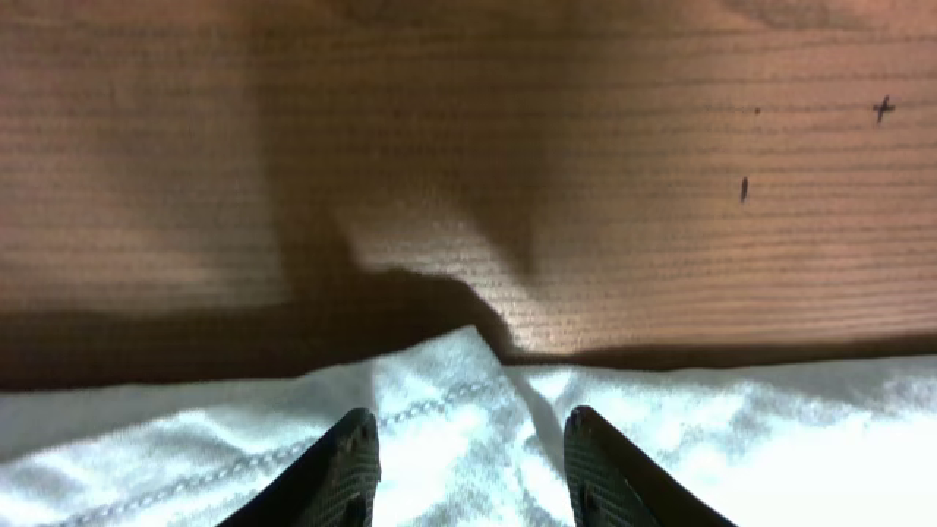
Input: In image terms, is the fabric seen at 798,441 left of the end effector?
Output: No.
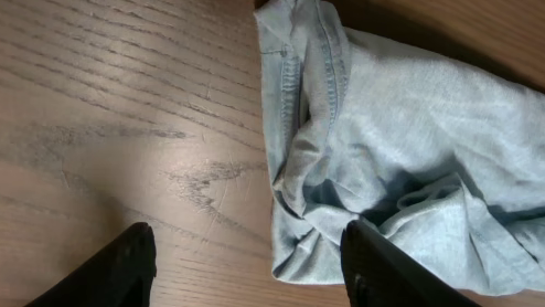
Input: In image terms, is the fabric seen at 418,147 left of the end effector?
Output: No.
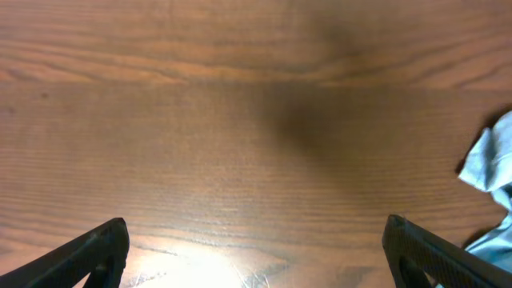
Input: In image terms, is the thin fabric seen at 486,173 left of the end effector?
Output: No.
